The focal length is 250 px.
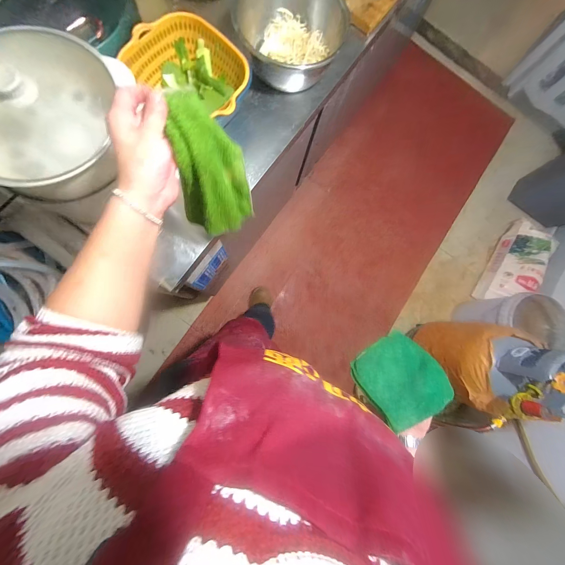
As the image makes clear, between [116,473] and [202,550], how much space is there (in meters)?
0.063

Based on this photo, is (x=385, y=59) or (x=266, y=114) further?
(x=385, y=59)

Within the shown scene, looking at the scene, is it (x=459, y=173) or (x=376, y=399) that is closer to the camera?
(x=376, y=399)

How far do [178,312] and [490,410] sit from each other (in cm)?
136.7

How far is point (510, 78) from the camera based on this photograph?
5.324 ft

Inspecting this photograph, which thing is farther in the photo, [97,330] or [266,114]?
[266,114]

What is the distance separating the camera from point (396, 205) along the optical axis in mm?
1502

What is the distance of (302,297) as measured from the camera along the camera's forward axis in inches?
54.58

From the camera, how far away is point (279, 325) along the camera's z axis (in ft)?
4.392

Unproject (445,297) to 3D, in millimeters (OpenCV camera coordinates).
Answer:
(974, 91, 1484)

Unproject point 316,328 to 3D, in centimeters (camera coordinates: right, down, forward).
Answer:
(19.1, 25.5, 138.1)

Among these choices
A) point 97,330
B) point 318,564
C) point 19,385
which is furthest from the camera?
point 97,330

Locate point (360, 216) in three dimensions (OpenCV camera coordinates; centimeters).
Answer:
(46.8, -39.7, 149.8)

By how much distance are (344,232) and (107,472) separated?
1.457m

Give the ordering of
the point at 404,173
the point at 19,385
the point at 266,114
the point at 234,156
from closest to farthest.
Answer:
1. the point at 19,385
2. the point at 234,156
3. the point at 266,114
4. the point at 404,173

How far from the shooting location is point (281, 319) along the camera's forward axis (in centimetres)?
134.6

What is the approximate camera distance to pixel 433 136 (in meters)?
1.644

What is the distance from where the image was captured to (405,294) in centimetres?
142.2

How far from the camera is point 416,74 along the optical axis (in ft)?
5.198

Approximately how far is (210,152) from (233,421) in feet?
1.098

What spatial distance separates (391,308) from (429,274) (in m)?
0.335

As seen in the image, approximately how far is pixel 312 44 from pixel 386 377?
0.786 metres

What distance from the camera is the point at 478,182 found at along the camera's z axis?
154.6 centimetres
